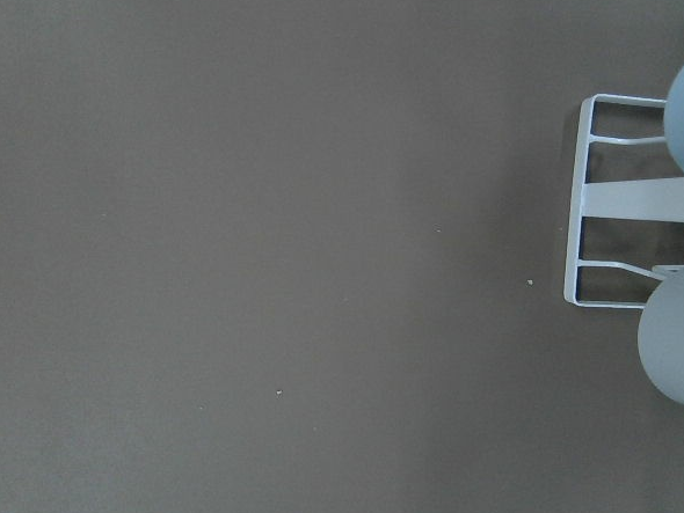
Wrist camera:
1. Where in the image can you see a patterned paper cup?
Patterned paper cup not found
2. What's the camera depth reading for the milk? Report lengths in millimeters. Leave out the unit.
Not in the image
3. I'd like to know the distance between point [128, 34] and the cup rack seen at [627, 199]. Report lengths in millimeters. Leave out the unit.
304
